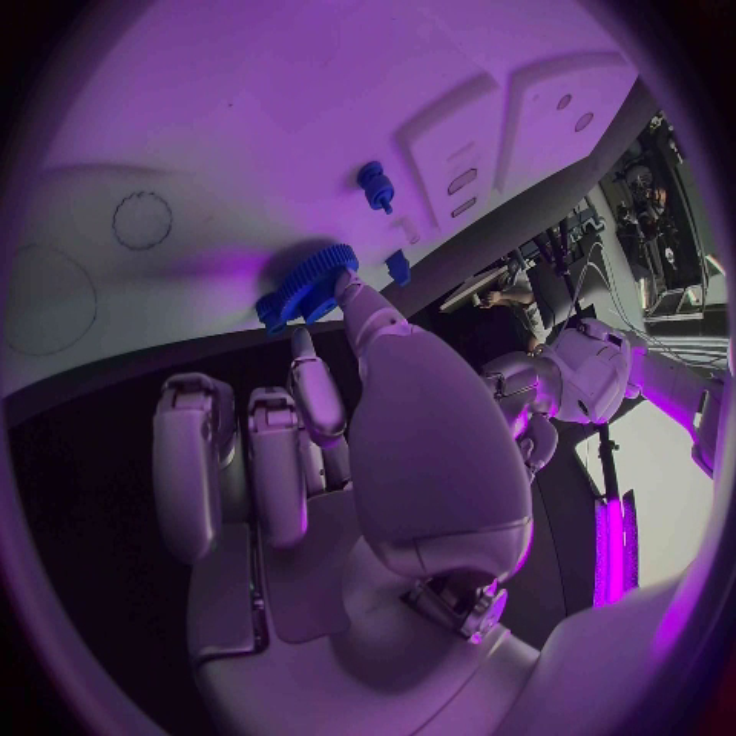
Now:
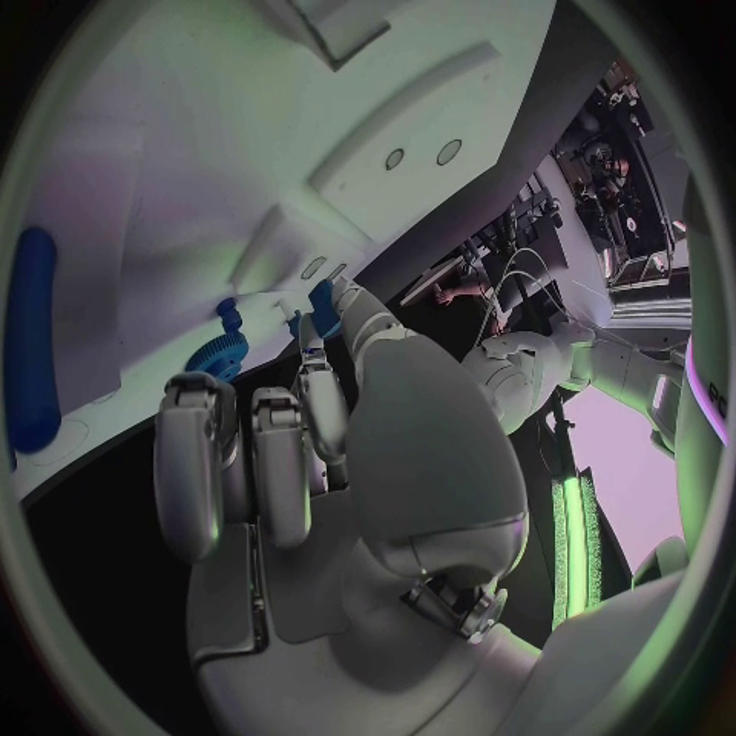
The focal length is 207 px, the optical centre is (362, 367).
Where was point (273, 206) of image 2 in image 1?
[485, 70]
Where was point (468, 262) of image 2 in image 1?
[513, 273]
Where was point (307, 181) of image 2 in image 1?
[512, 72]
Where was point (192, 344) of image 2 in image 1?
[301, 215]
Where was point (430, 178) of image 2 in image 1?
[562, 140]
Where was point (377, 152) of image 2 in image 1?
[561, 85]
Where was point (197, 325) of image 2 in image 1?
[327, 178]
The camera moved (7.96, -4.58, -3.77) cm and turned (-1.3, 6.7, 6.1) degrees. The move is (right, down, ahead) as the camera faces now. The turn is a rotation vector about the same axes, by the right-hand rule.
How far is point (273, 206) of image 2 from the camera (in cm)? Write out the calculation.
Match in image 1: (485, 70)
Lens distortion: too large to triangulate
Estimated depth ≈ 8.3 cm
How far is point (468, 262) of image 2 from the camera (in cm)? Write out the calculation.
Match in image 1: (513, 273)
Lens distortion: too large to triangulate
Estimated depth ≈ 127.3 cm
